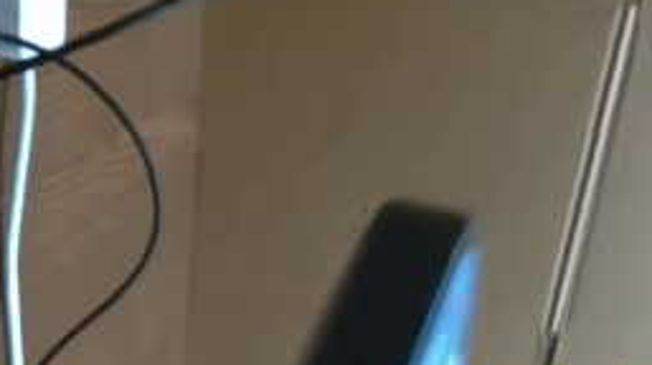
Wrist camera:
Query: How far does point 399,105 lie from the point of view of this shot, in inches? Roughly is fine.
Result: ~36 inches.
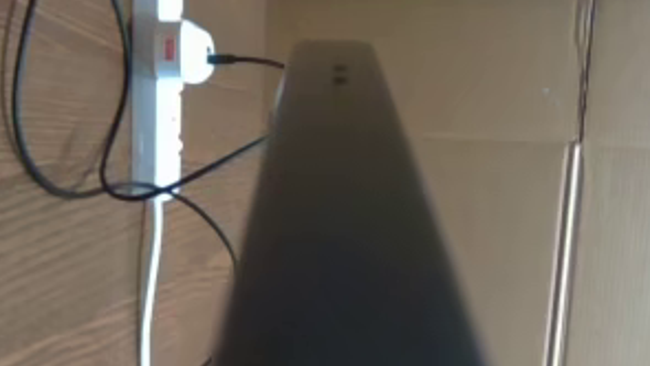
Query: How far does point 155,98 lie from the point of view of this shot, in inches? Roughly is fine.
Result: ~24 inches.
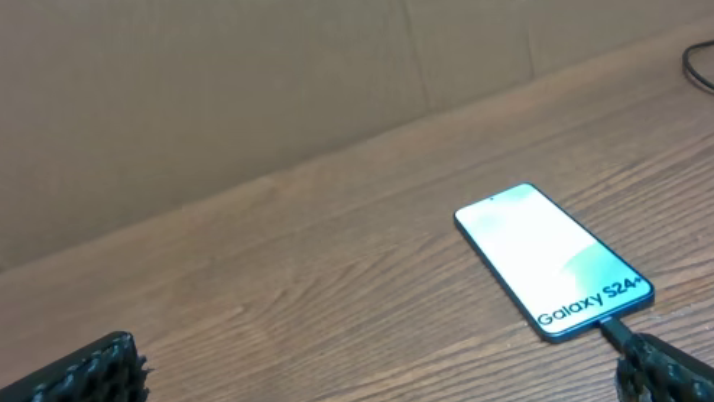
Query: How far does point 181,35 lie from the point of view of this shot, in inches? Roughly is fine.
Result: ~22 inches.
